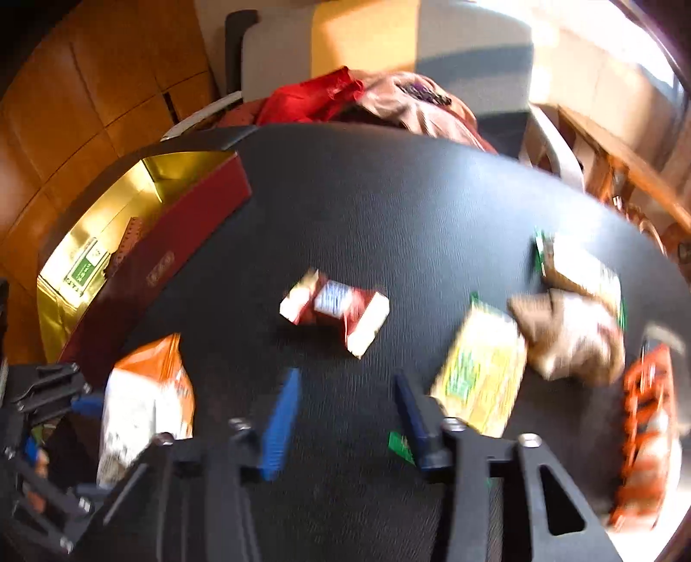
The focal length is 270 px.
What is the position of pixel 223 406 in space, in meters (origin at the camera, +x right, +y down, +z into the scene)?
(-0.077, 0.066, 0.148)

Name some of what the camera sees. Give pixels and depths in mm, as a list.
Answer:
- crumpled brown wrapper [569, 337]: 112 mm
- small red wrapped sweet [335, 309]: 157 mm
- yellow biscuit pack [479, 381]: 124 mm

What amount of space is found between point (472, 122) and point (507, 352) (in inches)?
30.12

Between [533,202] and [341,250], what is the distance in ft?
0.748

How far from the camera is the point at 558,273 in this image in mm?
158

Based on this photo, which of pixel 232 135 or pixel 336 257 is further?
pixel 232 135

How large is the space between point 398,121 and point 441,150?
0.546 feet

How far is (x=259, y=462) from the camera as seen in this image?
64 millimetres

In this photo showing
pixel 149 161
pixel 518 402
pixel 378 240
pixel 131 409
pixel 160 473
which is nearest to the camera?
pixel 160 473

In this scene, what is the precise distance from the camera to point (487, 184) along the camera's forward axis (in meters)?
0.248

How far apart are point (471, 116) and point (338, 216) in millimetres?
690

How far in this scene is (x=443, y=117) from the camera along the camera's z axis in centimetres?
39.3

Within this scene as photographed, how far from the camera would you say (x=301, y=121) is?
0.528 metres

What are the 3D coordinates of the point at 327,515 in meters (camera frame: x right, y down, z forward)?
(-0.009, 0.115, 0.110)

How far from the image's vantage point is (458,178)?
0.255 m

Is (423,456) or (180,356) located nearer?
(423,456)

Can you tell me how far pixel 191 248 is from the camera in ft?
0.746

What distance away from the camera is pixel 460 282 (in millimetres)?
183
